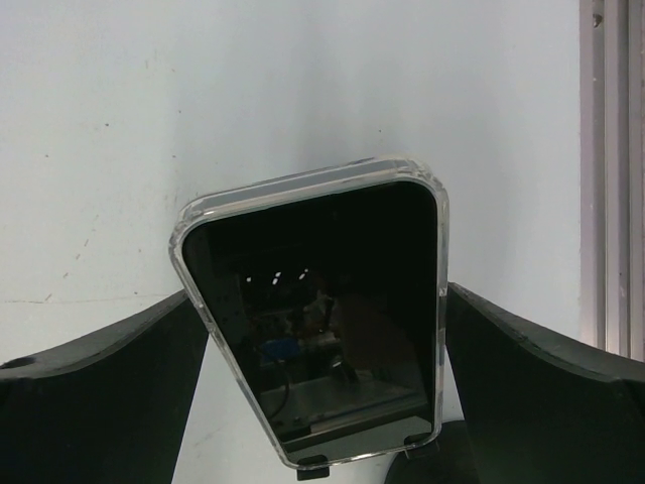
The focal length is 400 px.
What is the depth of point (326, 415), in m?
0.16
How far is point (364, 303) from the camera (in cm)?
12.4
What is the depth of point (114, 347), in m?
0.09
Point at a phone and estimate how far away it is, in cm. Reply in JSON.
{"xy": [312, 272], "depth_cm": 11.4}
